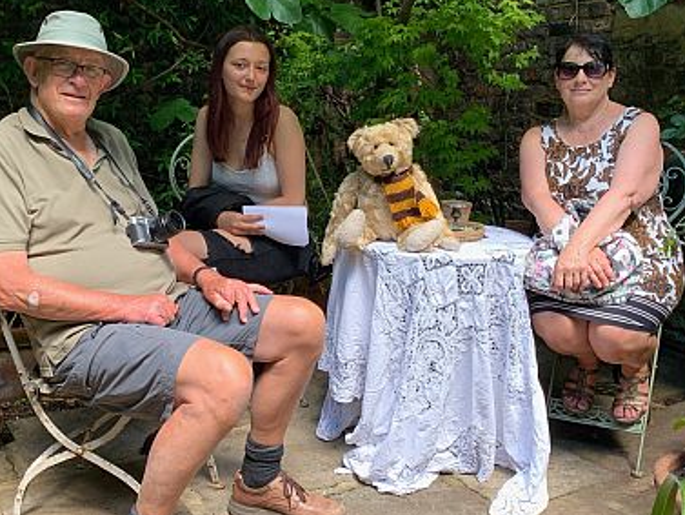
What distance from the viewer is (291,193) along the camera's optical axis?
9.19 ft

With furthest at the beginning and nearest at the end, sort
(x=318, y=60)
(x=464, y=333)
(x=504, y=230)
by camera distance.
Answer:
1. (x=318, y=60)
2. (x=504, y=230)
3. (x=464, y=333)

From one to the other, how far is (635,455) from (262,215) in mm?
1461

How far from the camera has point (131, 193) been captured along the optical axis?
7.34 feet

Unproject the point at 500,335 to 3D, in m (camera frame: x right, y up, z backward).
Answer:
(0.47, -0.23, -2.41)

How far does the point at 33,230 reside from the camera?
6.44 feet

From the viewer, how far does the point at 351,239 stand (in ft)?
8.15

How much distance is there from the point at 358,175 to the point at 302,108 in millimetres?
1270

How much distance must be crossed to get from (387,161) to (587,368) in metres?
0.99

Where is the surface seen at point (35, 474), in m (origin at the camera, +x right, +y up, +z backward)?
(-0.83, -0.58, -2.13)

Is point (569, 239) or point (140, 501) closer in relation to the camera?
point (140, 501)

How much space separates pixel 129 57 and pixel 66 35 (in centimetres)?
199

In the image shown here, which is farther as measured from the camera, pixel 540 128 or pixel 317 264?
pixel 317 264

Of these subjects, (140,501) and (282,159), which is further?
(282,159)

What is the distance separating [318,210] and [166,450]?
228cm

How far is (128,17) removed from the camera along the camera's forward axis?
393 cm

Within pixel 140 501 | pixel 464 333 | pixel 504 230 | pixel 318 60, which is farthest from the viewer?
pixel 318 60

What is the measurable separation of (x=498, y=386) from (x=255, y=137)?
116cm

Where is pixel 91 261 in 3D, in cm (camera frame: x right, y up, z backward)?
(-65, -1, -203)

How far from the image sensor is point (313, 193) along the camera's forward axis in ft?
13.2

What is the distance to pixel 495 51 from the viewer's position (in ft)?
10.8

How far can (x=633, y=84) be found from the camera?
388cm

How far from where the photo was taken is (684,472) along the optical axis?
191cm
